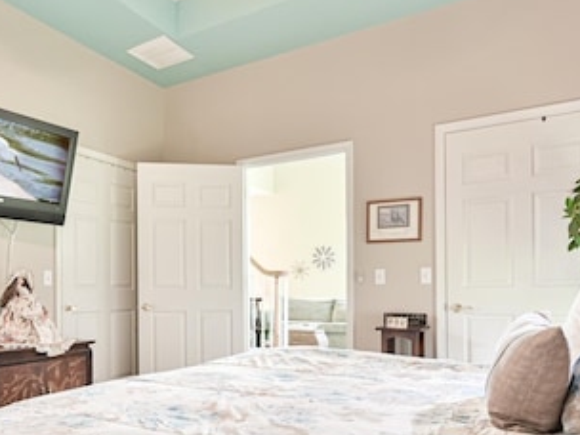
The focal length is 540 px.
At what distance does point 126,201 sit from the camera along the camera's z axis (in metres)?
4.51

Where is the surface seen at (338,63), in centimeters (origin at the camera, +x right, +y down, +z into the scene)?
(33, -112, 434)

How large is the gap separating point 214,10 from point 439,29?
5.05ft

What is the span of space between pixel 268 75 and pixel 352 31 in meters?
0.74

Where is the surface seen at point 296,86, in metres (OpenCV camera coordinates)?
(0.02, -1.00, 4.48)

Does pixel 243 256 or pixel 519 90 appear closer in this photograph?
pixel 519 90

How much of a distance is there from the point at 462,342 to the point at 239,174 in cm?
214

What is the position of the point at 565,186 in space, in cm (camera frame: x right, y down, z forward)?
(163, -16, 361)

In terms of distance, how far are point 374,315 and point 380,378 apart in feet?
7.11

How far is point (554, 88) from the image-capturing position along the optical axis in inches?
145

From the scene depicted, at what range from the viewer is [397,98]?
4123 millimetres

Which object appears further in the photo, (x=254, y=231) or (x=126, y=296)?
(x=254, y=231)

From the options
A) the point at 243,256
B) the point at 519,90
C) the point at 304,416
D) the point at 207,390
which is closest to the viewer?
the point at 304,416

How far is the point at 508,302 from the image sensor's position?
3.62 m

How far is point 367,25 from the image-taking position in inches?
165

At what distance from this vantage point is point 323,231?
25.8 ft

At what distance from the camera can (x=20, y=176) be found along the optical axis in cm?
338

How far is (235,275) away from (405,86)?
74.2 inches

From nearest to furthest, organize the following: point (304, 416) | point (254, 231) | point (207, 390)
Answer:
point (304, 416) < point (207, 390) < point (254, 231)

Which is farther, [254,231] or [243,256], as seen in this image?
[254,231]

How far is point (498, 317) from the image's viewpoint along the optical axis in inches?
143

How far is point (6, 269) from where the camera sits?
3366mm

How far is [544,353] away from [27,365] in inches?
107
